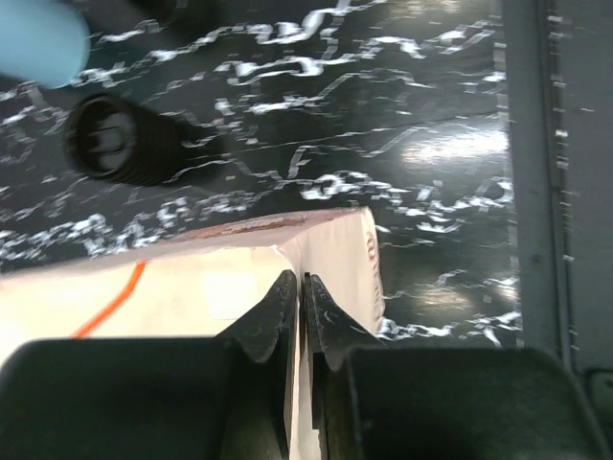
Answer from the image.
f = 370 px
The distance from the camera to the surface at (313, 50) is 391 mm.
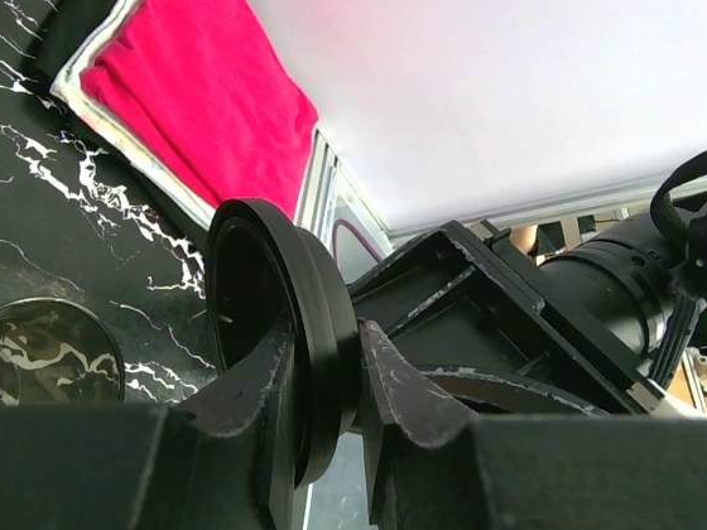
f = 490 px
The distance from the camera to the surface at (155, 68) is 396 mm.
